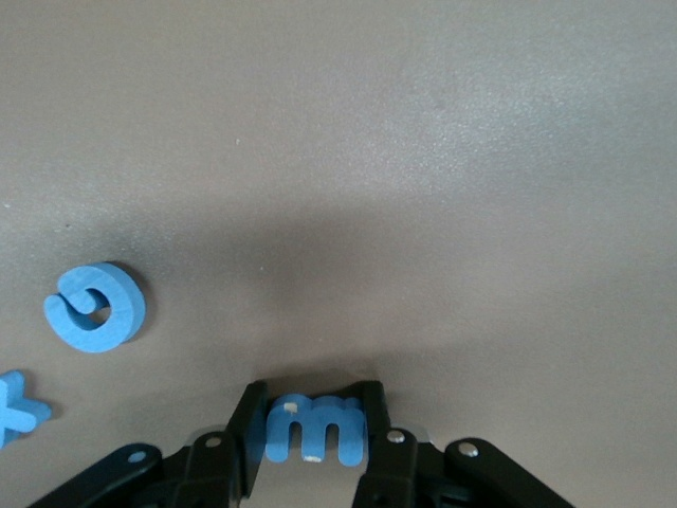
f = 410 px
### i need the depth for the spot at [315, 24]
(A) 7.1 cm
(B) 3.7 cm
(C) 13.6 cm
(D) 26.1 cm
C

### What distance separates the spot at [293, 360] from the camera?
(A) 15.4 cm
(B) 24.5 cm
A

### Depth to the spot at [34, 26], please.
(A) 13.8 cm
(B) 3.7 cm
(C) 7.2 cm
A

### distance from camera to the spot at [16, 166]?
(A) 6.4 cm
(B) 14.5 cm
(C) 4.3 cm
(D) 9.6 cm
B

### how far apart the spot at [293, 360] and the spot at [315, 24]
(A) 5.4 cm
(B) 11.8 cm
B

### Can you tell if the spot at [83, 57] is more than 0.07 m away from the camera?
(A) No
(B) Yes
B

